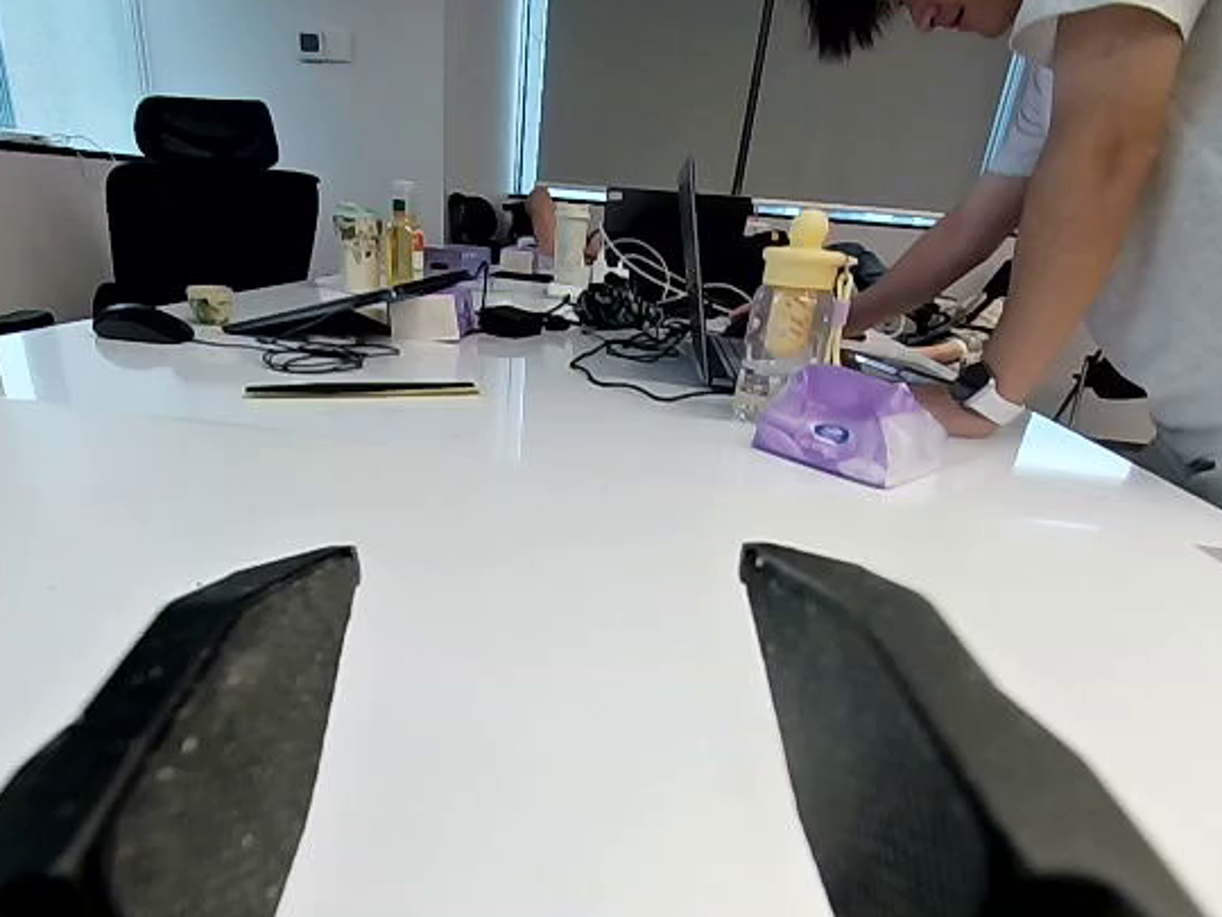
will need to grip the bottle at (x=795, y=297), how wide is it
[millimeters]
The breadth of the bottle at (x=795, y=297) is about 61 mm.
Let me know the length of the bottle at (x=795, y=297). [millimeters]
The object referred to as the bottle at (x=795, y=297) is roughly 172 mm long.
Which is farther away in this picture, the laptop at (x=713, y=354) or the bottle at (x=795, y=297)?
Between the laptop at (x=713, y=354) and the bottle at (x=795, y=297), the greater distance from the camera belongs to the laptop.
